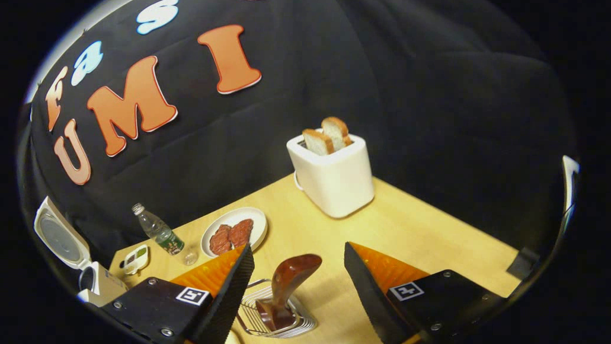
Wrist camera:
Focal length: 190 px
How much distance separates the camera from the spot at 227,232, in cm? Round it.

46

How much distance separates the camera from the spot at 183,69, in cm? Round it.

46

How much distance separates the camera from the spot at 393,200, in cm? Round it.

38

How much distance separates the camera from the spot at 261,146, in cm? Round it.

68

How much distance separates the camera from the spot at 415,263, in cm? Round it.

23

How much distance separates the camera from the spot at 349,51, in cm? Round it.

62

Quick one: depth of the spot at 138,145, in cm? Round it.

49

